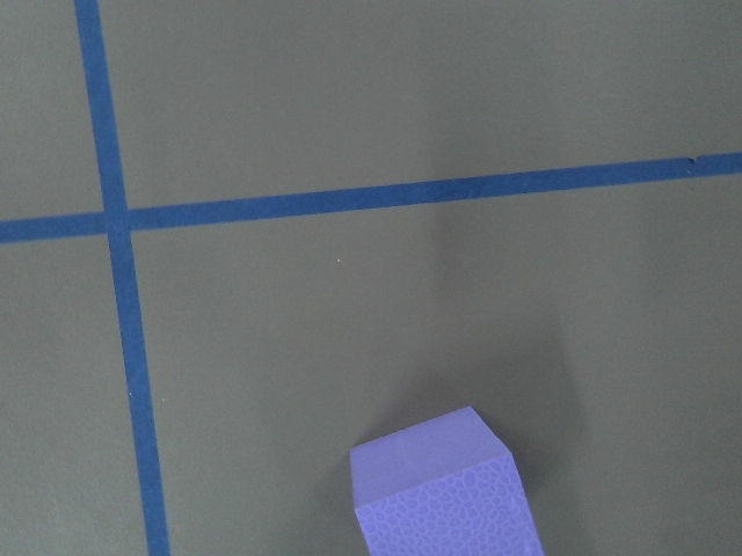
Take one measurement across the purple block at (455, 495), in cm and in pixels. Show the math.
True size ≈ 6.1 cm
Opposite edges: (360, 526), (519, 476)
Apparent size = sqrt((519 - 360)^2 + (526 - 476)^2) = 167 px
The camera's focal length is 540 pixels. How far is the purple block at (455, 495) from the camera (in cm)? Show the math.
Depth = focal length * true size / apparent size = 540 * 6.1 / 167 = 19.7 cm
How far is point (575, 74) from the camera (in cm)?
24.9
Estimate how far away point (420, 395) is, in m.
0.256
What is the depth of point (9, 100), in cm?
23.4
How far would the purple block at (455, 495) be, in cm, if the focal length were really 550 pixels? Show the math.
Depth = focal length * true size / apparent size = 550 * 6.1 / 167 = 20.1 cm
